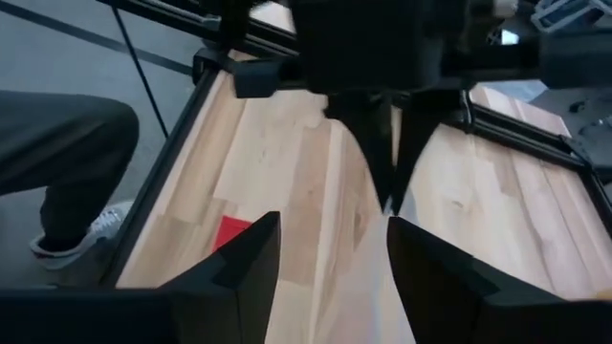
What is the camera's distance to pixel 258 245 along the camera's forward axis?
0.08m

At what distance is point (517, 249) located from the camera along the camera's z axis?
45.6 centimetres

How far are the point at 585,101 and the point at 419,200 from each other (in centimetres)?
346.7

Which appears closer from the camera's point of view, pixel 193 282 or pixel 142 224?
pixel 193 282

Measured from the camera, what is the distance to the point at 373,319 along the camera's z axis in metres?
0.33

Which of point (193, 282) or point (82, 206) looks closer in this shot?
point (193, 282)

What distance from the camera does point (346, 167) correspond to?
1.436 feet

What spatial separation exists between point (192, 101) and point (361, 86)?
14.12 inches

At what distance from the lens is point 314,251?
1.157 feet

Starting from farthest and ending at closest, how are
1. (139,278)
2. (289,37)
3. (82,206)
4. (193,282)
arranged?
(82,206) > (289,37) > (139,278) > (193,282)

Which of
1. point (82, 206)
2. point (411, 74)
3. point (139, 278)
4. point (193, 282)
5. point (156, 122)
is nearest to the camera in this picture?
point (193, 282)

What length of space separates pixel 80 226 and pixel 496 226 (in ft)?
3.11

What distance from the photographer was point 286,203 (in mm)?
376

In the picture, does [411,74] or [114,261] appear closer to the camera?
[411,74]

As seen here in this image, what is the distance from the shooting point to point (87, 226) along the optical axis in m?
0.83

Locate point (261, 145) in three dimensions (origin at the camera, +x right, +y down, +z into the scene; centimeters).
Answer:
(-6.1, -3.8, 41.2)

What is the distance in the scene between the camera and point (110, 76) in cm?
143.3

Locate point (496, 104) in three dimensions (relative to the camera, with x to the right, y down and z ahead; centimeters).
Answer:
(41.3, -15.2, 67.0)

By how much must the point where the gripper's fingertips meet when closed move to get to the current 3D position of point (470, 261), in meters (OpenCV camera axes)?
(0.028, 0.002, -0.037)

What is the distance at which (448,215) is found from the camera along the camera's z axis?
450 millimetres

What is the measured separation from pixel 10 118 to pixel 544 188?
3.001 ft

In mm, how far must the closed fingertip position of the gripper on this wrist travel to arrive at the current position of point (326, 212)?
279

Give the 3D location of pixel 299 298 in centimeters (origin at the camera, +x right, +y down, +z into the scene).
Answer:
(-0.8, 12.9, 31.9)

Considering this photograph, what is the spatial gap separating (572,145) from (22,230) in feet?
4.87

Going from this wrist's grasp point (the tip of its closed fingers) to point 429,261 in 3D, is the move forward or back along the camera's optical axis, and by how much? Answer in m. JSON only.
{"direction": "back", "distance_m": 0.033}

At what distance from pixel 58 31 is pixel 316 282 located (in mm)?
1862

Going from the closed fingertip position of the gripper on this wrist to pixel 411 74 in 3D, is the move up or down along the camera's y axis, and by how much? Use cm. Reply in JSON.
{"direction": "up", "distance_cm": 5.0}
